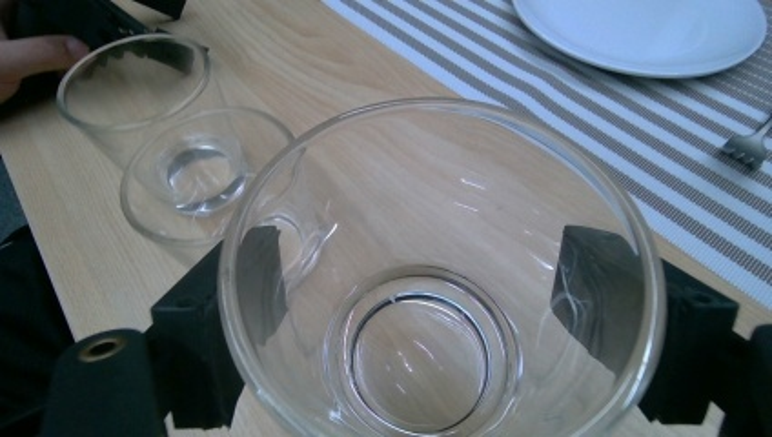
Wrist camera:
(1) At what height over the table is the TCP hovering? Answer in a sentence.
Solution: The drop is 108 mm.
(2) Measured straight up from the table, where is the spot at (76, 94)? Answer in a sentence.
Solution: Its height is 77 mm.
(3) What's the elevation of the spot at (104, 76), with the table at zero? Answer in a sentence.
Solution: It's 73 mm up.
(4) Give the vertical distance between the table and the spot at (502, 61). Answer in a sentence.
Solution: Its height is 0 mm.
